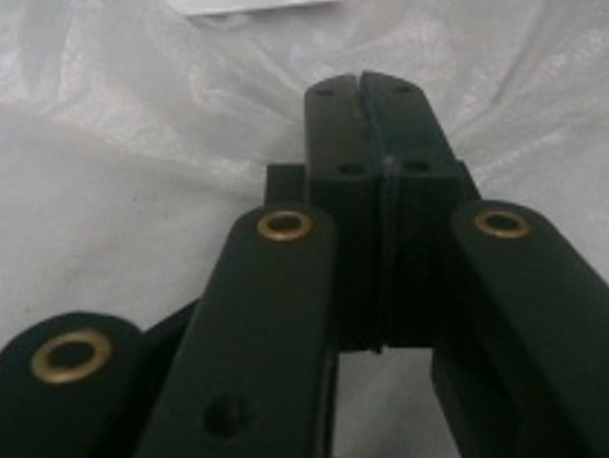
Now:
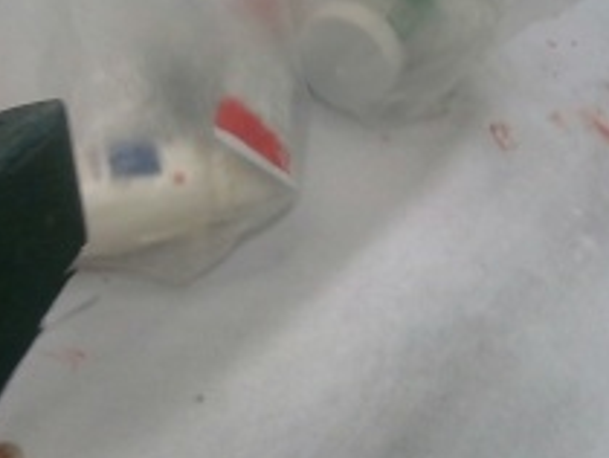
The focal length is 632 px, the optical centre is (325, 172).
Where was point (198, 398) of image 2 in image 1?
hidden
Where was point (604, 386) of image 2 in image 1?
out of view
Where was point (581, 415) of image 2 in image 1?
out of view
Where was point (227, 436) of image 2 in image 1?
out of view
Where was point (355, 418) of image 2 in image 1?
hidden
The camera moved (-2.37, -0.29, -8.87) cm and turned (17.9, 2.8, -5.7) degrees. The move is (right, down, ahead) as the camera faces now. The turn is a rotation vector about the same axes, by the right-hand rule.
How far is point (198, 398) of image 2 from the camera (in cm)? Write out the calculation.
In image 1: hidden, so can't triangulate
Depth by eye ≈ 16.4 cm
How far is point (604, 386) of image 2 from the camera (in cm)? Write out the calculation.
In image 1: out of view, so can't triangulate
Depth by eye ≈ 17.5 cm
